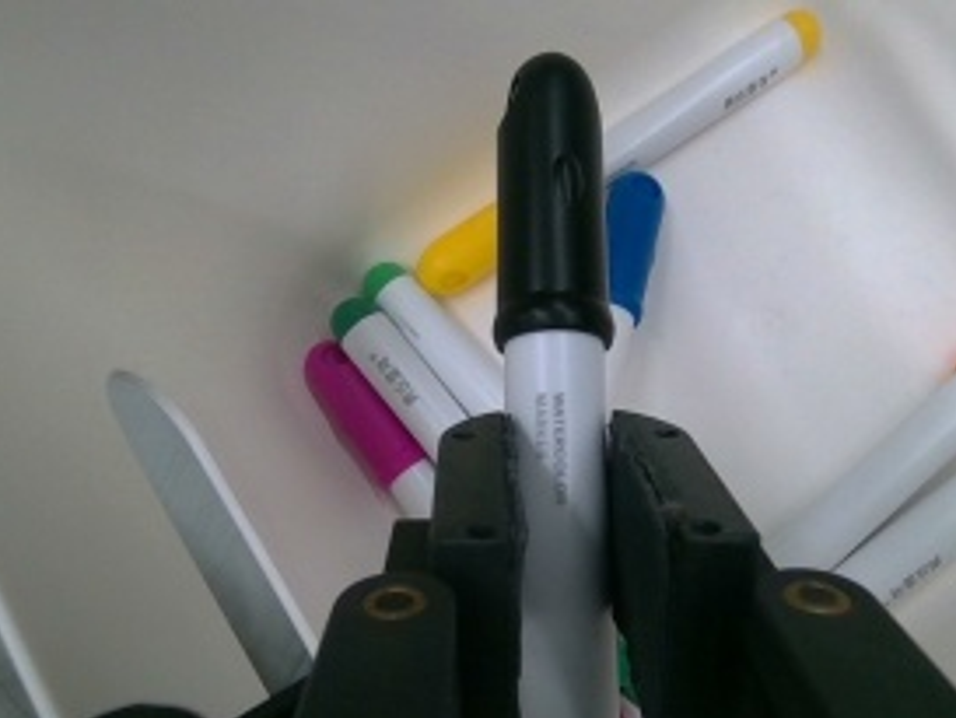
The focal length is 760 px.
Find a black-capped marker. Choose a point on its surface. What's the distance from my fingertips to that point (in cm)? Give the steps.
Where the fingertips would meet: at (552, 464), depth ≈ 11.2 cm
Black-capped marker: at (555, 211), depth ≈ 11.2 cm
Forward = object depth − fingertip depth = 11.2 − 11.2 = 0.0 cm
Right of the fingertips ≈ 0.0 cm
Down from the fingertips ≈ -3.7 cm
Total distance = √(forward² + right² + down²) = √(0.0² + 0.0² + (-3.7)²) = 3.7 cm
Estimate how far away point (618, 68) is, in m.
0.227
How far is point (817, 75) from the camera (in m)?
0.226
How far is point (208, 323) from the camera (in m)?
0.175
